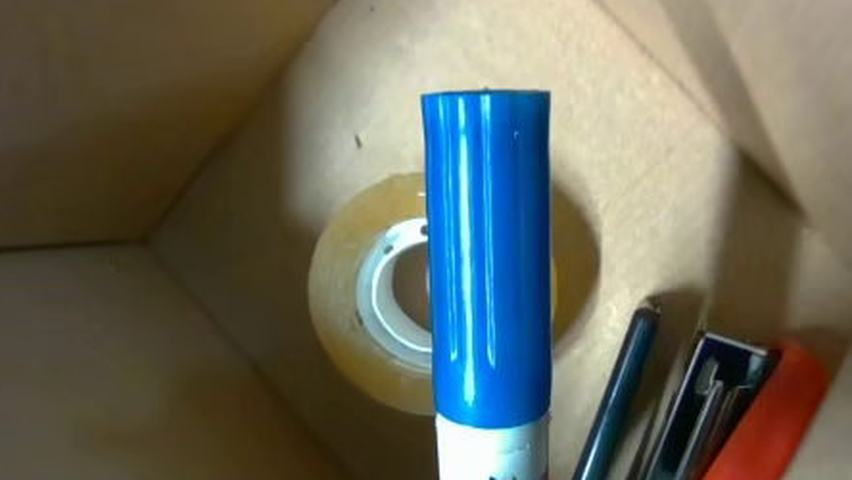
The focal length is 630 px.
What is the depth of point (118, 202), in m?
0.156
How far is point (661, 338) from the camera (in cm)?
14.6
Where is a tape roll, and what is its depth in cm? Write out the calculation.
Location: (375, 342)
Opposite edges: (365, 188), (372, 395)
Size in the image = sqrt((372 - 365)^2 + (395 - 188)^2) = 207 px
Actual size ≈ 4.8 cm
Distance from the camera = focal length * actual size / size in the image = 630 * 4.8 / 207 = 14.6 cm
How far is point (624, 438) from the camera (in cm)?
15.1
